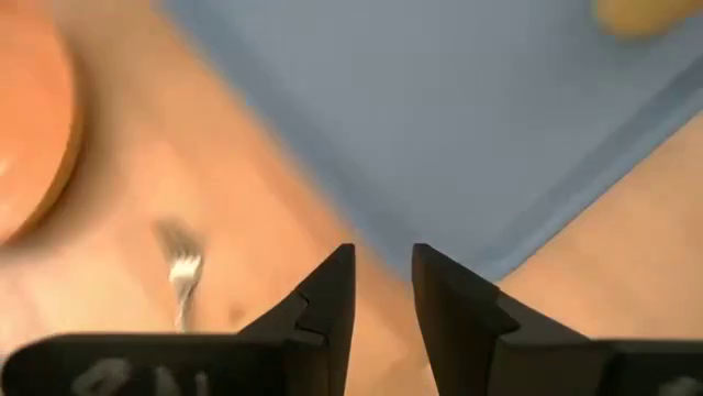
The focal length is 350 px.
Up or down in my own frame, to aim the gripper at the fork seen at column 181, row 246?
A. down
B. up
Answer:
A
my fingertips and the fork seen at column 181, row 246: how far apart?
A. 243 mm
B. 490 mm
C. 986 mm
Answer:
A
